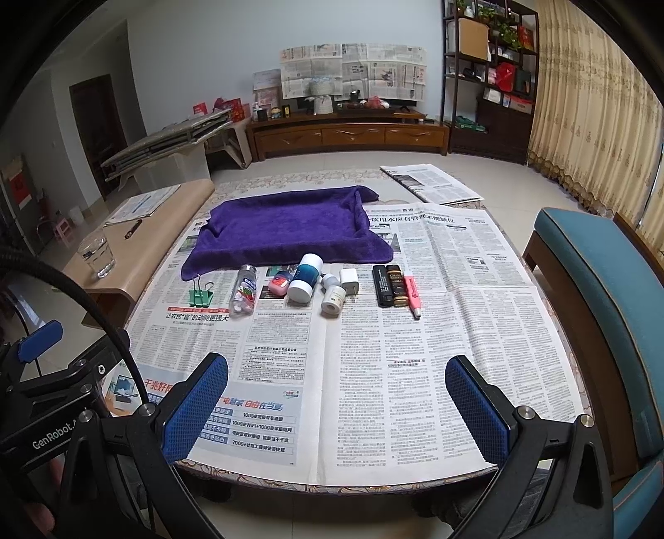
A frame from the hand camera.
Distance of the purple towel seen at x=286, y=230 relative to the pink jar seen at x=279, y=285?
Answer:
Roughly 167 millimeters.
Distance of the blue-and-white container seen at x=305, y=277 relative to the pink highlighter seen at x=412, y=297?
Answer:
Roughly 159 millimeters.
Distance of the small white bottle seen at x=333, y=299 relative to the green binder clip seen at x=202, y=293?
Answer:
Roughly 236 millimeters.
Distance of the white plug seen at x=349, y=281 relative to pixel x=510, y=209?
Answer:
Roughly 1609 millimeters.
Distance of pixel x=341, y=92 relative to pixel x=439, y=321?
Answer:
Roughly 2257 millimeters.
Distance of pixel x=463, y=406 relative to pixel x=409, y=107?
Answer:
Roughly 2529 millimeters.
